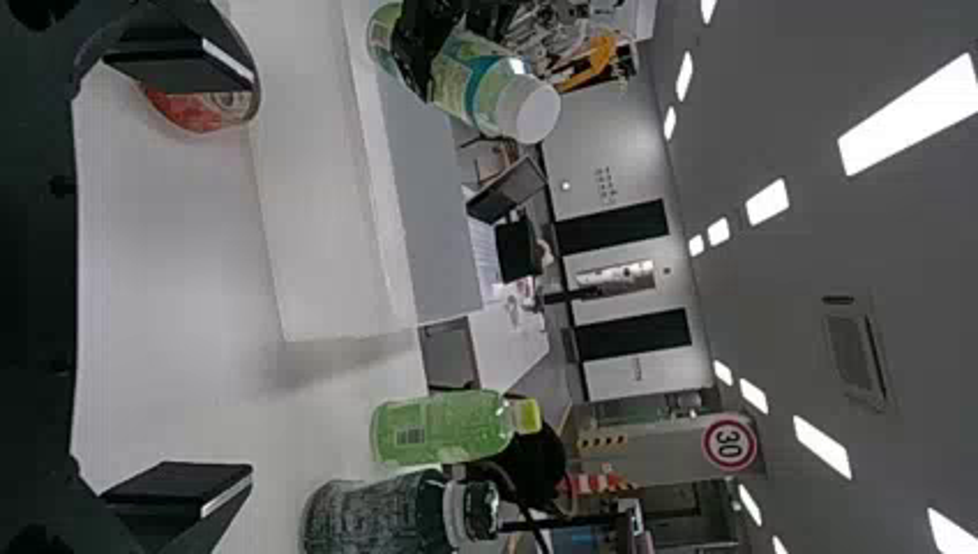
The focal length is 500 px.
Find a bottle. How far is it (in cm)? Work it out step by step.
Pixel: (453, 428)
Edges: (371, 438), (541, 417)
Size in the image = sqrt((541 - 371)^2 + (438 - 417)^2) = 171 px
Physical size ≈ 15.8 cm
Depth = focal length * physical size / size in the image = 500 * 15.8 / 171 = 46.2 cm
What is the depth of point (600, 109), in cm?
874.3
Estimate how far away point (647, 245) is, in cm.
850.4
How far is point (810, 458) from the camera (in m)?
5.103
